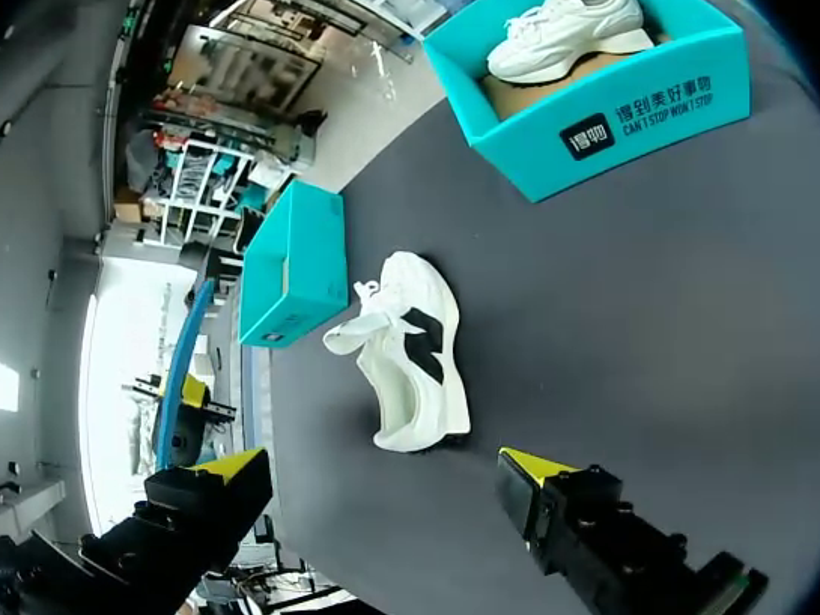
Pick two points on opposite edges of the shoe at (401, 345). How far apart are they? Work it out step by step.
True span ≈ 24.0 cm
Edges: (370, 282), (447, 435)
Span in the image = √((447 − 370)² + (435 − 282)²) = 171 px
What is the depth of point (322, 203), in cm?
67.3
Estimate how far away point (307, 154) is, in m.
2.901
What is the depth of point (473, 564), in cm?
35.3
